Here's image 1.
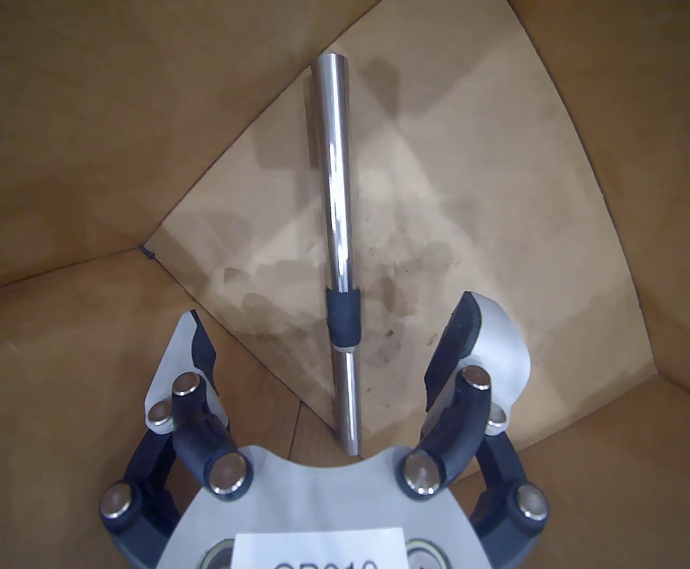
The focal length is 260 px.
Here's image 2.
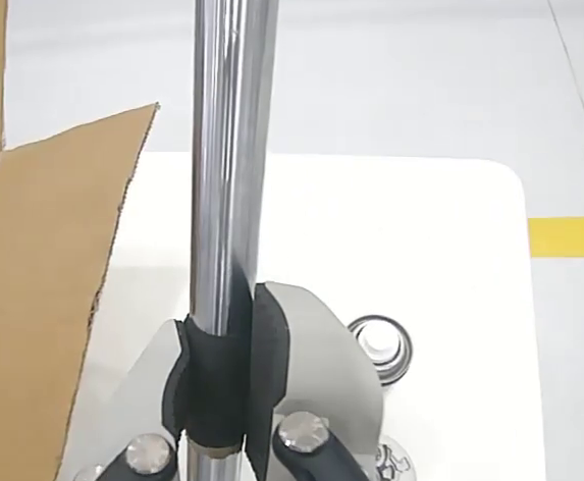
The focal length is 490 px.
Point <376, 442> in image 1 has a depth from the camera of 226 mm.
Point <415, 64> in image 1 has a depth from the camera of 127 mm.
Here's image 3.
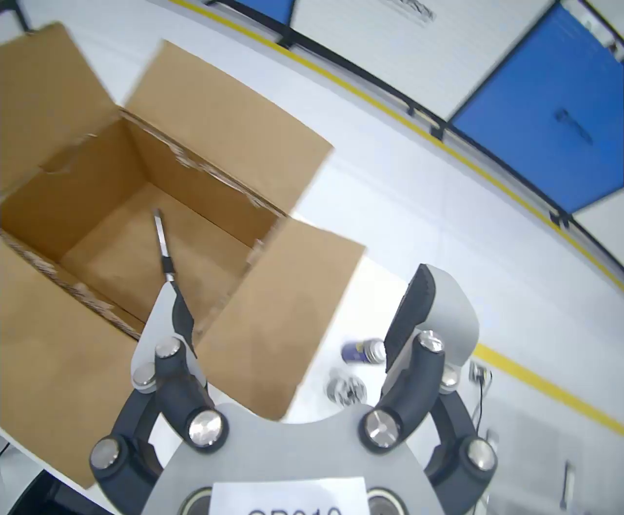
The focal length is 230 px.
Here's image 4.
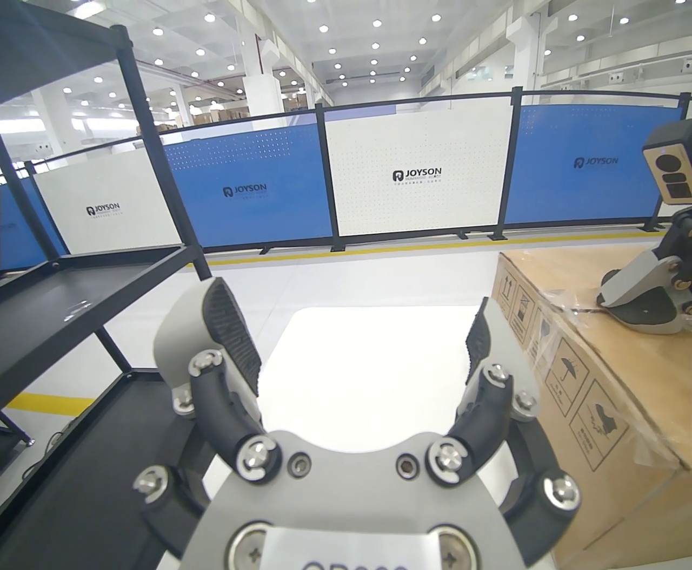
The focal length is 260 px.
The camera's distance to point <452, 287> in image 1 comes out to 172 mm.
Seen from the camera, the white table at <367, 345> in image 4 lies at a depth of 412 mm.
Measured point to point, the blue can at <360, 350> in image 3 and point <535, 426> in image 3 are 1633 mm apart.
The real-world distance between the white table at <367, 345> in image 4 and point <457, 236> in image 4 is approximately 2266 mm.
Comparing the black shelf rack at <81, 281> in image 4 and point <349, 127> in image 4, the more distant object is point <349, 127> in image 4.
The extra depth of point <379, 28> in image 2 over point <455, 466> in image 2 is 1089 mm.
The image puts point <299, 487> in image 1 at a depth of 62 mm.
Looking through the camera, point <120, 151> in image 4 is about 2067 mm away.
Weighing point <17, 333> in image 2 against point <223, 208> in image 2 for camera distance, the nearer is point <223, 208> in image 2.
